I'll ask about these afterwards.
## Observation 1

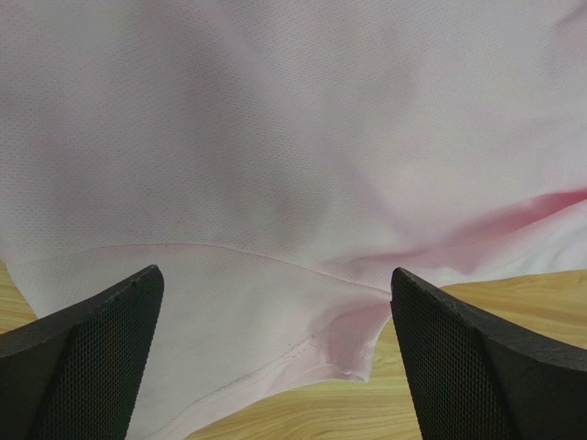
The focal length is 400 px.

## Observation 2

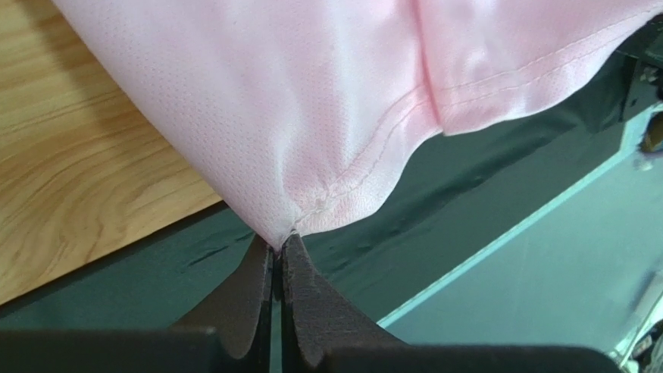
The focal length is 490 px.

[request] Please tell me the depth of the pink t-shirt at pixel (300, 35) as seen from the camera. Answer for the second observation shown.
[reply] By my estimate, the pink t-shirt at pixel (300, 35) is 15.8 centimeters from the camera.
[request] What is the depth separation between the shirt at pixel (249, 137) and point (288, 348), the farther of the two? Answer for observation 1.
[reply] Along the optical axis, point (288, 348) is offset behind the shirt at pixel (249, 137) by 5.5 centimeters.
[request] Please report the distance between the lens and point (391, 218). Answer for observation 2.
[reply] Point (391, 218) lies at roughly 25.5 centimeters from the camera.
